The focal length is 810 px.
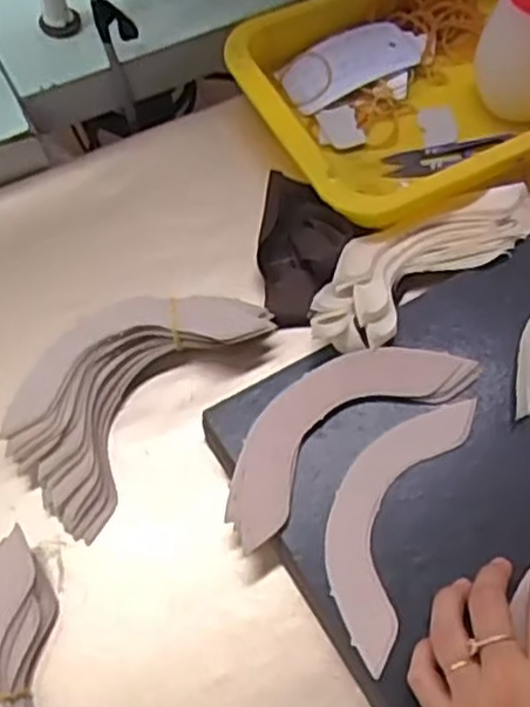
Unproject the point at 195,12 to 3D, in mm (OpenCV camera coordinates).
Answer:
(-54, -271, 677)

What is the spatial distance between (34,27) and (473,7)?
0.333m

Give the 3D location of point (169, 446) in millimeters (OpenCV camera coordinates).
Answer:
(-57, 56, 487)

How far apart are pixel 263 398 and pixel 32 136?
0.830ft

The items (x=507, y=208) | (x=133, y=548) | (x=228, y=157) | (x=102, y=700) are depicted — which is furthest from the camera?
(x=228, y=157)

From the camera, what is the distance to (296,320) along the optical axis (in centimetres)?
52.0

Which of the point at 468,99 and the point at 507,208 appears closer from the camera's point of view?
the point at 507,208

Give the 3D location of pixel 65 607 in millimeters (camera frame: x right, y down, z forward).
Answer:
(-108, 139, 440)

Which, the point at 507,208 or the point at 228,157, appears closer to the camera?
the point at 507,208

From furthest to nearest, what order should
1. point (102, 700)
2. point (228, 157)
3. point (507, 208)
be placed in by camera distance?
point (228, 157), point (507, 208), point (102, 700)

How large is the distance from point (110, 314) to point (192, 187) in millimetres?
128

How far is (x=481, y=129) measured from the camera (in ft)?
1.951

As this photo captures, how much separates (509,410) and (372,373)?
0.085 m

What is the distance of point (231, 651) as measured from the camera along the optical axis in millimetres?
425

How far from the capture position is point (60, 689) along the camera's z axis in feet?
1.371

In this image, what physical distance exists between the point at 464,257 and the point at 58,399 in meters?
0.269

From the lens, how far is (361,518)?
432 millimetres

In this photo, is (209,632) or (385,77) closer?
(209,632)

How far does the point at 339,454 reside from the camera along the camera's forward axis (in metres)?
0.450

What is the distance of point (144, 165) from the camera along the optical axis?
57.7 centimetres

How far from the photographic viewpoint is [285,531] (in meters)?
0.429

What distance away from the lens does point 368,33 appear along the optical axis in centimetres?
63.5

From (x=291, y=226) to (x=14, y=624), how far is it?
0.984 ft
